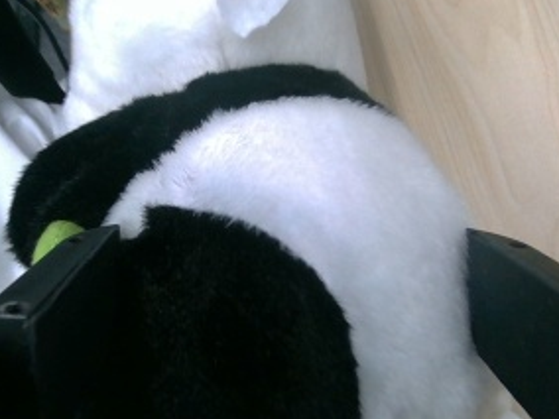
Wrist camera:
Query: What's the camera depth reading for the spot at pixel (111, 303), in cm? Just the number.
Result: 8.4
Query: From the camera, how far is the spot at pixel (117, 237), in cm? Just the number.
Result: 9.1
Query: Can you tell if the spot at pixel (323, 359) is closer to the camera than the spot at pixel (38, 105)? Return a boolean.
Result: true
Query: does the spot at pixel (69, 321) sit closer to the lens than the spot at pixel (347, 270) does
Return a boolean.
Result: true
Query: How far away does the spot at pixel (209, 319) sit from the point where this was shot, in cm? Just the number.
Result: 10.0
